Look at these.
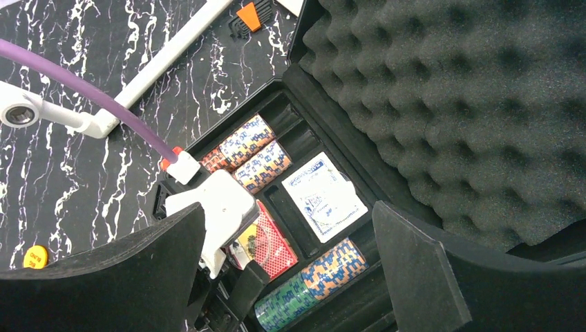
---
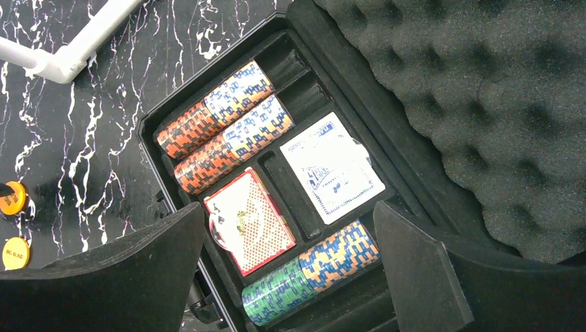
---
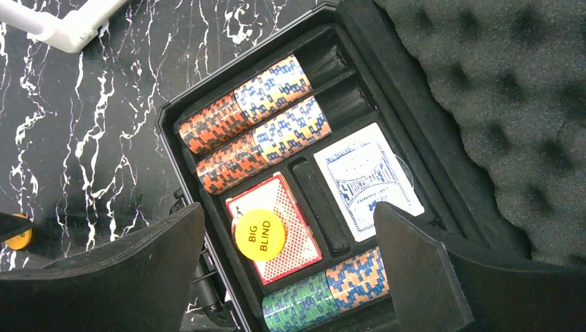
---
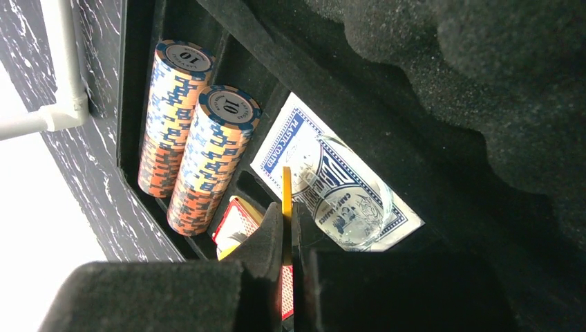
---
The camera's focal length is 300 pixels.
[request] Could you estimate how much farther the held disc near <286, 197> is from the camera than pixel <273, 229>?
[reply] 1.1 inches.
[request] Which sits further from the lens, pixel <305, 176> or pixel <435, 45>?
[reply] Pixel <305, 176>.
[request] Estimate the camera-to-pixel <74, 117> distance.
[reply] 15.4 inches.
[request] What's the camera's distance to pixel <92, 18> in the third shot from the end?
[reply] 17.0 inches.
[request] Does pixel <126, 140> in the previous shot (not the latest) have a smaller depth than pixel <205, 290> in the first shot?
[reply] No.
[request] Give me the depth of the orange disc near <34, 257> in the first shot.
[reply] 19.8 inches.
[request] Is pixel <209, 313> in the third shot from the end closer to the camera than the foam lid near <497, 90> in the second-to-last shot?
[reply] No.
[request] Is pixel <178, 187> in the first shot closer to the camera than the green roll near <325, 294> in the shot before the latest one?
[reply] Yes.
